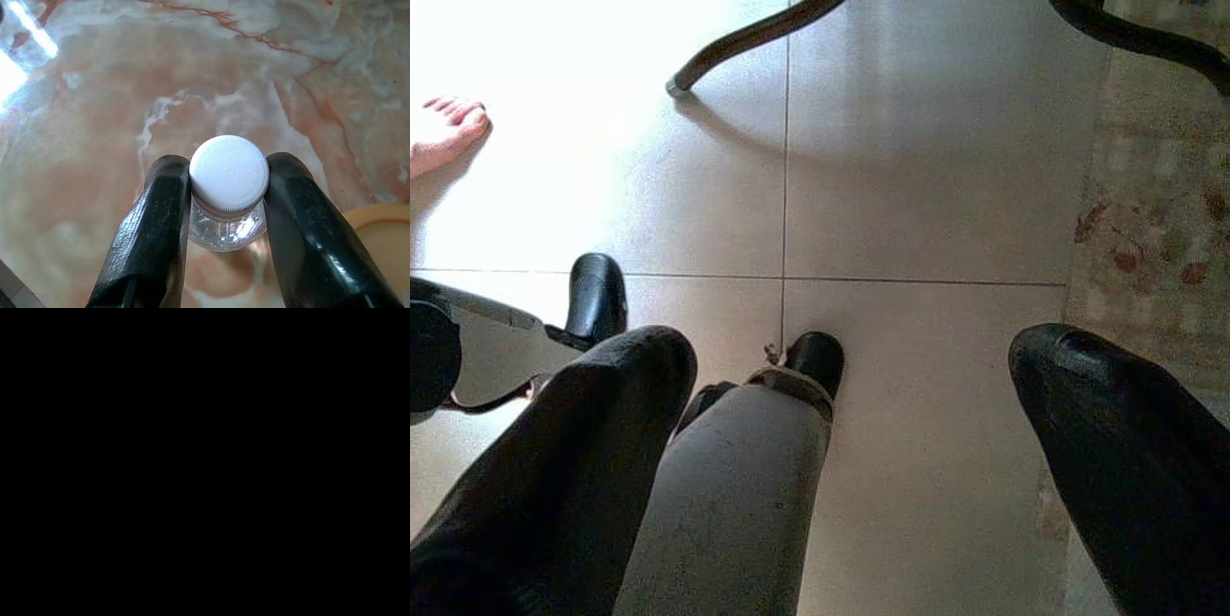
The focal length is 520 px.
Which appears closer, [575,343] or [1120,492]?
[1120,492]

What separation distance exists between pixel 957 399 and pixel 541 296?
52.8cm

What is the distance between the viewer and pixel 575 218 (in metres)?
0.638

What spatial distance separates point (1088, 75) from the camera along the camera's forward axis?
577mm

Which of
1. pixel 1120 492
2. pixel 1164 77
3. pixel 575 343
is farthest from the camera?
pixel 1164 77

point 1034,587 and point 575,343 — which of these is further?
point 1034,587

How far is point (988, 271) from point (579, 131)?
51.8cm

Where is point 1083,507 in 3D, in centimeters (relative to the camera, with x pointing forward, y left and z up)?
(7.9, -4.1, -3.2)

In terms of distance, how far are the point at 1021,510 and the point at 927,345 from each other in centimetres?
23.1

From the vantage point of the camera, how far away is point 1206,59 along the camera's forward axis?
0.521 metres

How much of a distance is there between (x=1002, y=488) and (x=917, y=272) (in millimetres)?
280

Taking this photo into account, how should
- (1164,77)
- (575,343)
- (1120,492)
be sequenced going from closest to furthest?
(1120,492)
(575,343)
(1164,77)

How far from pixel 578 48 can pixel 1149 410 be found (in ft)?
2.353

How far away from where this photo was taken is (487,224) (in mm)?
650

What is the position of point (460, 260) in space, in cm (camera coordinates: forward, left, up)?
(65.7, 45.0, 5.2)

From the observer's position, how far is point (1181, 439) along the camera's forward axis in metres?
0.063

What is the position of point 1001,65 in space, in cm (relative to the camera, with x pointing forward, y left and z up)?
(57.8, -20.8, 26.3)

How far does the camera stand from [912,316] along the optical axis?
0.612 metres

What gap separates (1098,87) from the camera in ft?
1.897

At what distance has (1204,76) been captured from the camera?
0.560 metres

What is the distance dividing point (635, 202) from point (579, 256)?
98 mm

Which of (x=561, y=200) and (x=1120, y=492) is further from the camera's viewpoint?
(x=561, y=200)

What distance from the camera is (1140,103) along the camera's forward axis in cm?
57.5
